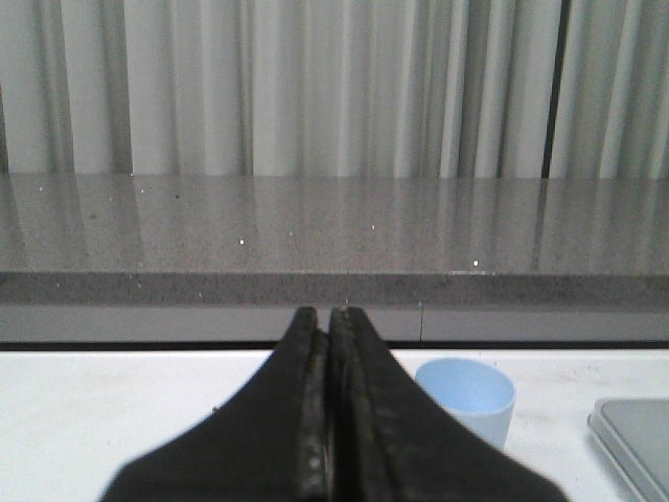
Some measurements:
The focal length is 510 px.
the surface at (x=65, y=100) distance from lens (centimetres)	113.1
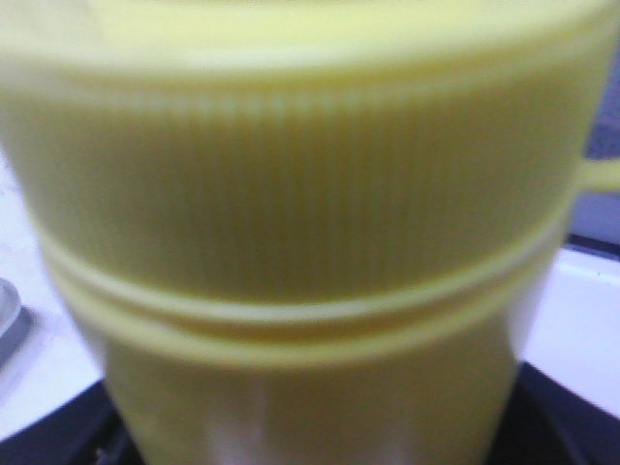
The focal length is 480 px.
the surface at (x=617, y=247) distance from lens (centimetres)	35.1
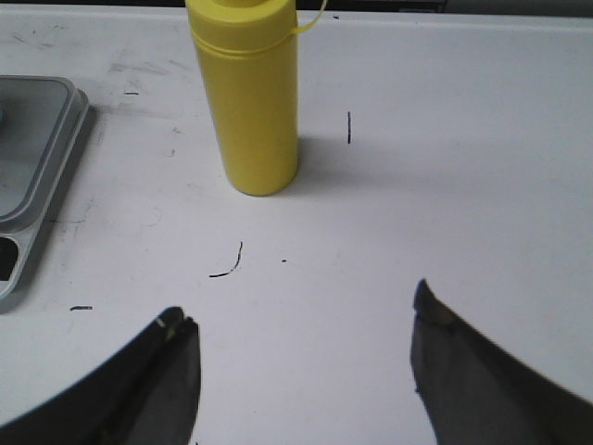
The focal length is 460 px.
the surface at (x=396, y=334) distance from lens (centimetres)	31.6
